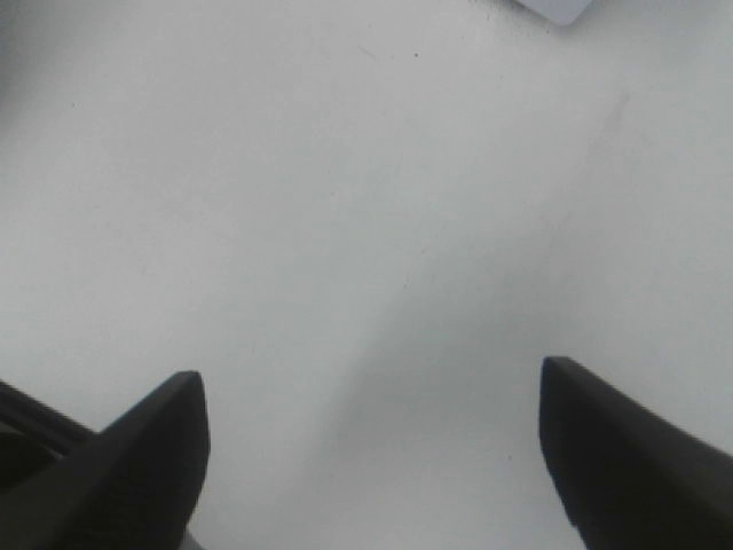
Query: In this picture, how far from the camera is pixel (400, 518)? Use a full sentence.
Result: In camera coordinates, pixel (400, 518) has a depth of 0.30 m.
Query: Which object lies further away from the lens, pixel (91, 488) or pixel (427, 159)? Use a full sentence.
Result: Of pixel (91, 488) and pixel (427, 159), the camera is farther from pixel (427, 159).
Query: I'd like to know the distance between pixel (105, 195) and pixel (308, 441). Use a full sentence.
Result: The Euclidean distance from pixel (105, 195) to pixel (308, 441) measures 0.16 m.
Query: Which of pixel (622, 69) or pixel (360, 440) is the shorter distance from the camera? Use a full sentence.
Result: Checking pixel (622, 69) against pixel (360, 440), the one with less depth is pixel (360, 440).
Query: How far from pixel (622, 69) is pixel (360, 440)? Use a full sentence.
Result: The distance separating pixel (360, 440) and pixel (622, 69) is roughly 0.26 m.
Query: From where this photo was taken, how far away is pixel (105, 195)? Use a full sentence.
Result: Seen from the camera, pixel (105, 195) lies at a depth of 0.30 m.
